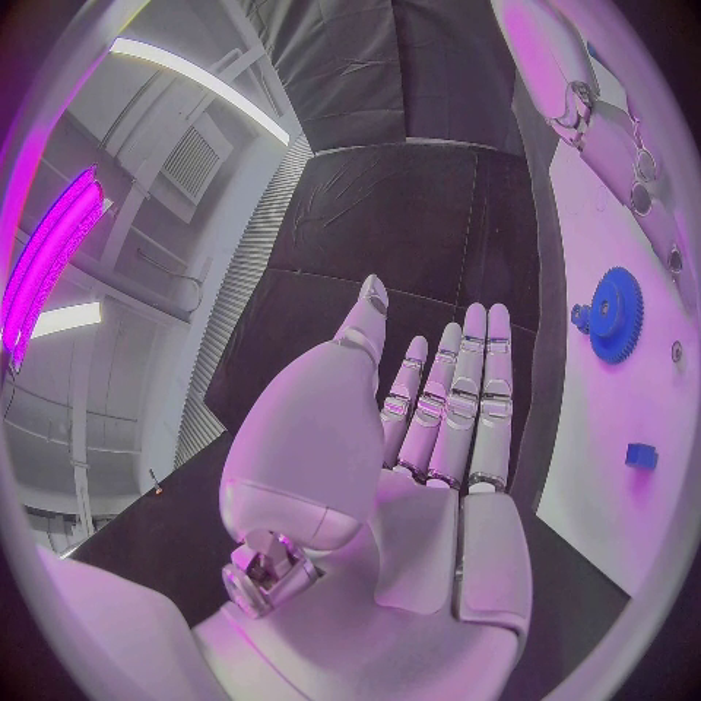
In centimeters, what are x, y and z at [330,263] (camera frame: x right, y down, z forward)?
(-10.3, -32.0, 85.4)

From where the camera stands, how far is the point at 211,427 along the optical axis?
102.2 cm

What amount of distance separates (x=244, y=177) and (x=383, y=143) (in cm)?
122.9

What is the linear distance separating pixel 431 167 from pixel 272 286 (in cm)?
94.5

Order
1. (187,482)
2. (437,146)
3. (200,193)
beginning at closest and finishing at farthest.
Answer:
(187,482) < (437,146) < (200,193)

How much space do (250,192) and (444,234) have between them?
1.58 m

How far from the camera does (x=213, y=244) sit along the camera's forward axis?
1295 millimetres

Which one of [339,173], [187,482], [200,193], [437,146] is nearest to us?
[187,482]

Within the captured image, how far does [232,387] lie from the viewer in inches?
36.34

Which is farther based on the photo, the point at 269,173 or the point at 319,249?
the point at 269,173

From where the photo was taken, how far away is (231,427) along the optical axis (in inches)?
34.13

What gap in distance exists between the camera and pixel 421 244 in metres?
0.71

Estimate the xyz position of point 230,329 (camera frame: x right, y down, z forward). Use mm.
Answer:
(-785, -118, 1115)

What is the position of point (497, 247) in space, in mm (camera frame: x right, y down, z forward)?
(535, -313, 586)

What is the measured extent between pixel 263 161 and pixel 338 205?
1.15 meters

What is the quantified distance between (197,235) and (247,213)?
0.46m

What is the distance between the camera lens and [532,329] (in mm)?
497

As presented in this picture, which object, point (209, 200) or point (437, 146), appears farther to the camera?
point (209, 200)

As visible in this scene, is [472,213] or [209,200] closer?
[472,213]

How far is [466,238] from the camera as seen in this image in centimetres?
63.8

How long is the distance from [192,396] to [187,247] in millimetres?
987

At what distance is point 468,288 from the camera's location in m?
0.61

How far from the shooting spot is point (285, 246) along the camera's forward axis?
3.318 ft
